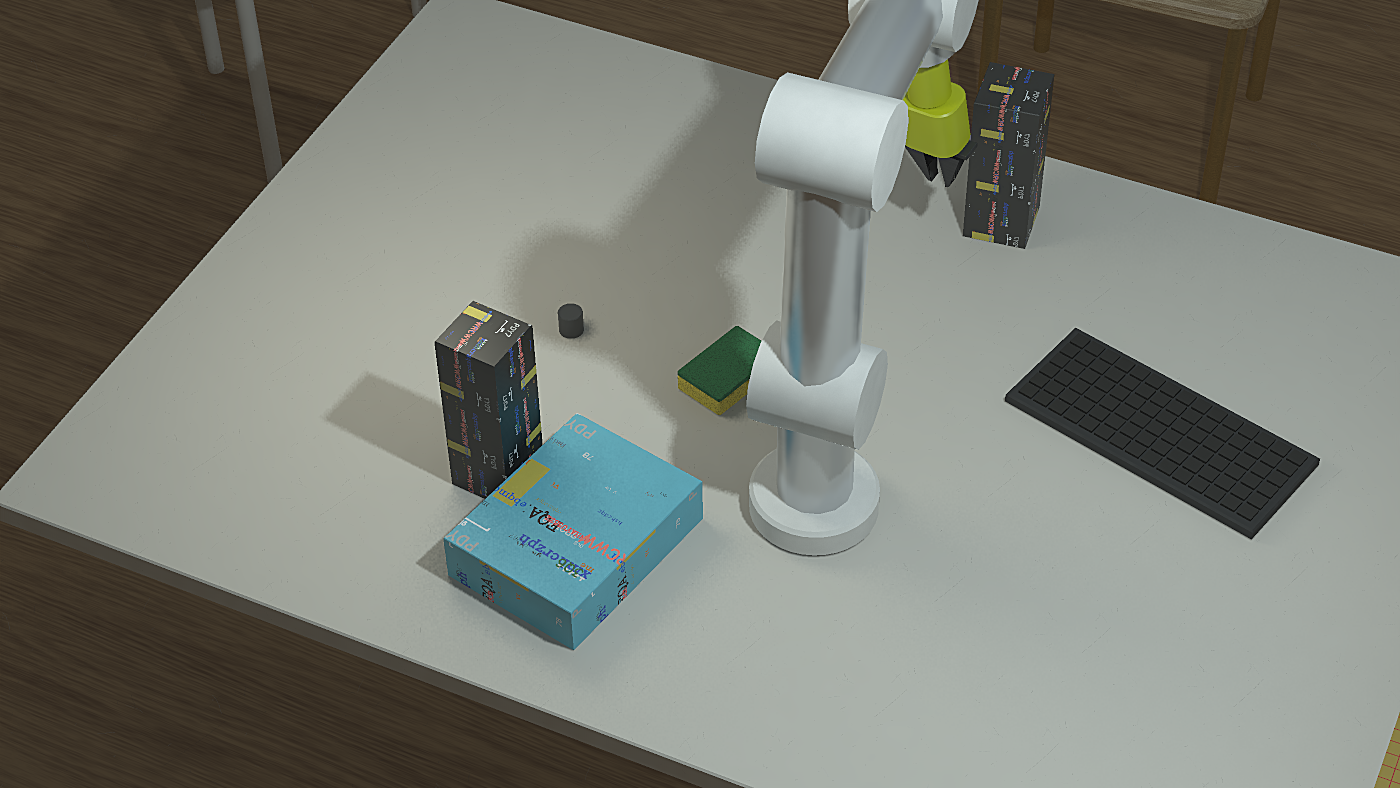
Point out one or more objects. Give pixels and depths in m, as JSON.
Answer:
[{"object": "keyboard", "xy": [1163, 432], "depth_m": 2.605}, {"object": "cylinder", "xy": [570, 321], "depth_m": 2.712}]

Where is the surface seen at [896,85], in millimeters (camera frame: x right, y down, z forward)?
(179, -281, 2298)

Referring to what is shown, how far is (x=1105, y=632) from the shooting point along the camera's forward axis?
2.443 meters

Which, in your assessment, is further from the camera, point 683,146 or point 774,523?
point 683,146

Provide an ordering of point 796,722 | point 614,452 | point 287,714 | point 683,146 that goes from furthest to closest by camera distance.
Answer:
point 287,714
point 683,146
point 614,452
point 796,722

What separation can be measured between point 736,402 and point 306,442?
17.79 inches

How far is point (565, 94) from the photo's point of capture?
3.020 metres

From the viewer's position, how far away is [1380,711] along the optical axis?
7.788 feet

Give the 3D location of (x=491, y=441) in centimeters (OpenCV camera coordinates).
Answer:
(-20.6, 4.7, 249.8)

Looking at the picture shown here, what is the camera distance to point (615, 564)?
7.990 feet

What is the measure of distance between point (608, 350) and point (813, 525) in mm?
354

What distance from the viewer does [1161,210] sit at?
2.863 metres

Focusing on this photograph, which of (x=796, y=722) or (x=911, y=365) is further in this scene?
(x=911, y=365)

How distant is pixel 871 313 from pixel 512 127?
51.9 centimetres

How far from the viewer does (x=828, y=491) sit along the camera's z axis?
248.7 centimetres

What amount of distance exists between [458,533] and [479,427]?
108mm

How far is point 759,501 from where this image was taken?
2520 mm

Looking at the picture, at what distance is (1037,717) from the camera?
237.4 centimetres
